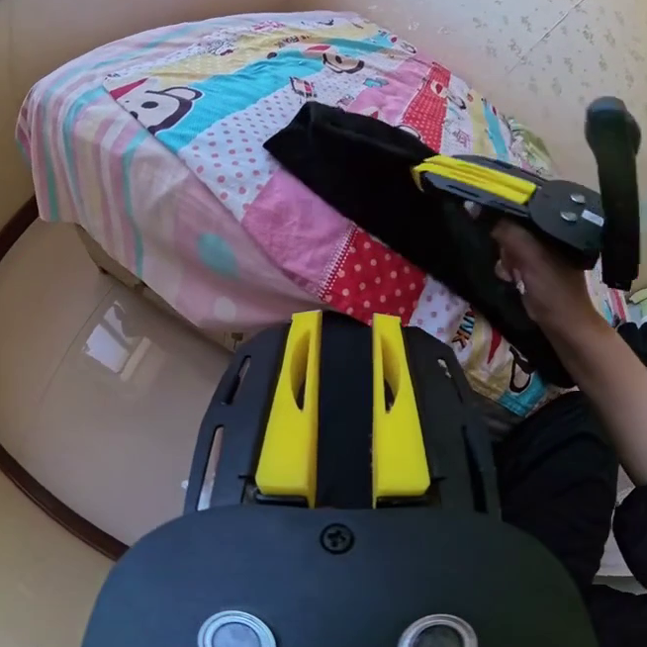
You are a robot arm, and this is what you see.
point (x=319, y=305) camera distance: 37.1 cm
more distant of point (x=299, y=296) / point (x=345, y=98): point (x=345, y=98)
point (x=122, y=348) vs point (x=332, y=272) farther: point (x=122, y=348)
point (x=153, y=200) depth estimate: 35.2 cm
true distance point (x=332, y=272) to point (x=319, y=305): 4.7 cm
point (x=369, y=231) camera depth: 37.0 cm
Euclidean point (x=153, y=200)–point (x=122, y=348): 79.6 cm
